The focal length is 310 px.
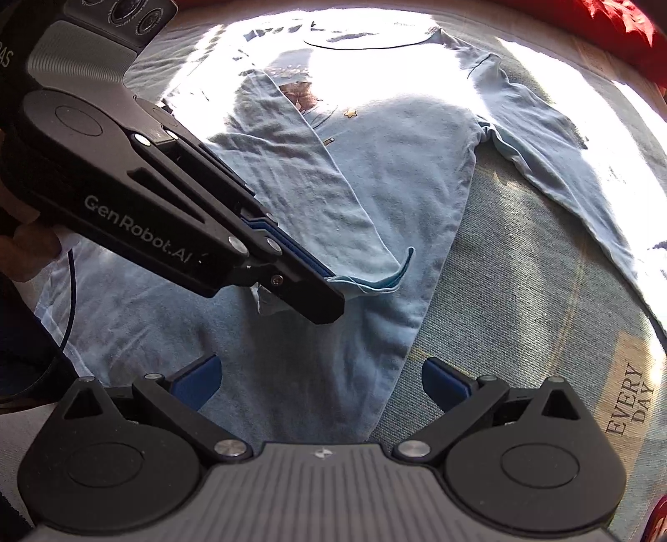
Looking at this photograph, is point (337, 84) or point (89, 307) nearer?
point (89, 307)

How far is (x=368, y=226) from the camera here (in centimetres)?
20.4

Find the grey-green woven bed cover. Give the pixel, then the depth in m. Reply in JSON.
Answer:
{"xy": [521, 291], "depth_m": 0.177}

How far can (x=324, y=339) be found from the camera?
188 millimetres

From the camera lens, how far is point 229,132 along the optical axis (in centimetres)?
26.5

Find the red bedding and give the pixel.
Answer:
[625,29]

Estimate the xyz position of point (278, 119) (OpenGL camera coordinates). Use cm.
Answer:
(-4.0, 15.4, -25.5)

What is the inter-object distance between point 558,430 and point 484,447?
21 millimetres

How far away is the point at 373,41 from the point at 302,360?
1.220 ft

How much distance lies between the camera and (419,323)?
0.181 m

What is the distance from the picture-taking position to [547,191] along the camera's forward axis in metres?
0.191

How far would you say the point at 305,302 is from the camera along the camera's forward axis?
14.0cm

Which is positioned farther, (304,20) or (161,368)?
(304,20)

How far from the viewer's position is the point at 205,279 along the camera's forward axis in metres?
0.094

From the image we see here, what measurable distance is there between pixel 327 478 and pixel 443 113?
0.276m

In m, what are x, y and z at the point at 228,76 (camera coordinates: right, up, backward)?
(-0.116, 0.260, -0.308)

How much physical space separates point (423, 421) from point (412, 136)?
209 millimetres

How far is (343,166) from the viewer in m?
0.224

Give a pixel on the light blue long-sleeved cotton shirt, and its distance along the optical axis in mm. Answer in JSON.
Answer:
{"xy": [375, 174], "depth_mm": 217}
